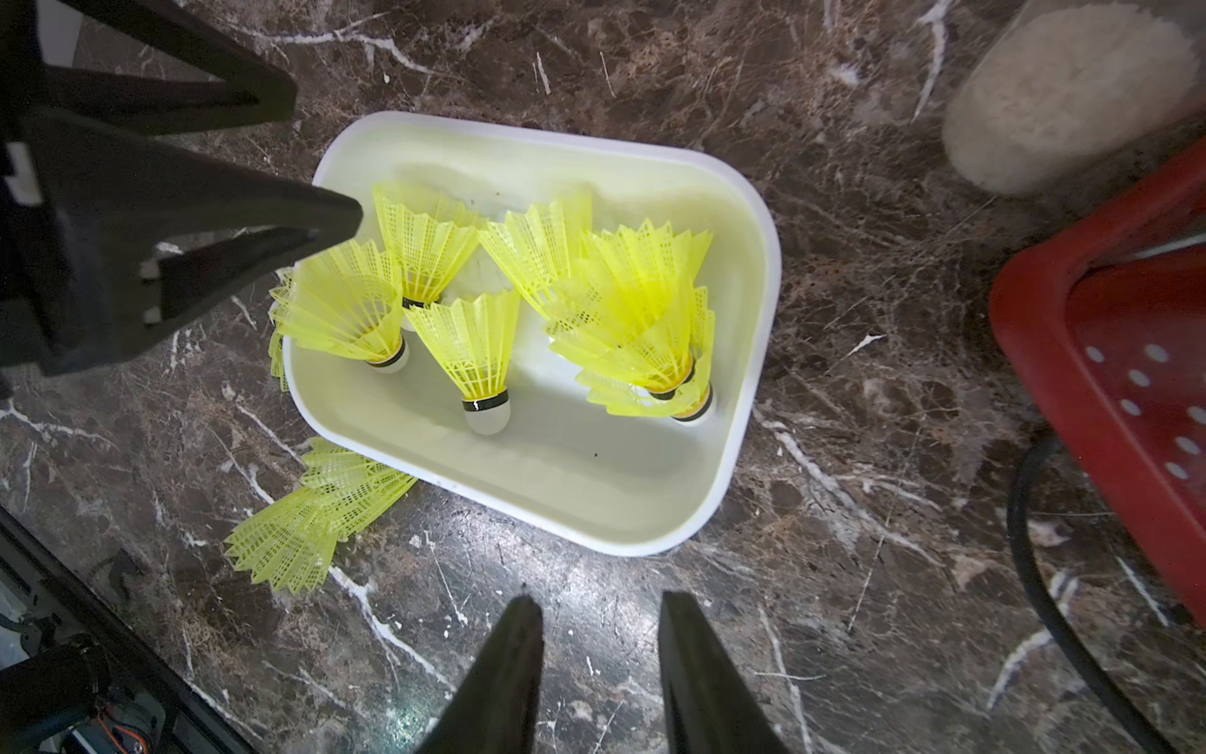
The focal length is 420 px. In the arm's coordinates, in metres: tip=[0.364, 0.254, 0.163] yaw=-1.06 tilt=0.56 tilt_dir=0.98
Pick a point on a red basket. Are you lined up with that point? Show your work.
Red basket: at (1099, 320)
Where the gripper would land: (673, 481)
Gap right in the image ≈ 0.153 m
Gap up in the image ≈ 0.071 m
Image right, in the arm's axes = (cos(yaw), sin(yaw)) = (cos(-1.06), sin(-1.06)) = (0.489, -0.872)
Image up, in the arm's axes = (-sin(yaw), cos(yaw)) = (0.872, 0.489)
Move = gap right · image right + gap up · image up = 0.153 · (0.489, -0.872) + 0.071 · (0.872, 0.489) = (0.137, -0.099) m
Goal = tip + move = (0.364, 0.254) + (0.137, -0.099) = (0.501, 0.155) m
Length of the move = √(0.137² + (-0.099)²) = 0.169 m
Lined up (within 0.02 m)? 0.169 ≥ 0.02, so no
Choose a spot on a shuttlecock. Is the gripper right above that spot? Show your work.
Shuttlecock: at (467, 333)
Where the gripper would land: (673, 481)
Gap right in the image ≈ -0.103 m
Gap up in the image ≈ 0.072 m
Image right, in the arm's axes = (cos(yaw), sin(yaw)) = (cos(-1.06), sin(-1.06)) = (0.489, -0.872)
Image up, in the arm's axes = (-sin(yaw), cos(yaw)) = (0.872, 0.489)
Move = gap right · image right + gap up · image up = -0.103 · (0.489, -0.872) + 0.072 · (0.872, 0.489) = (0.012, 0.125) m
Goal = tip + move = (0.364, 0.254) + (0.012, 0.125) = (0.376, 0.379) m
Length of the move = √(0.012² + 0.125²) = 0.126 m
Lined up (within 0.02 m)? 0.126 ≥ 0.02, so no
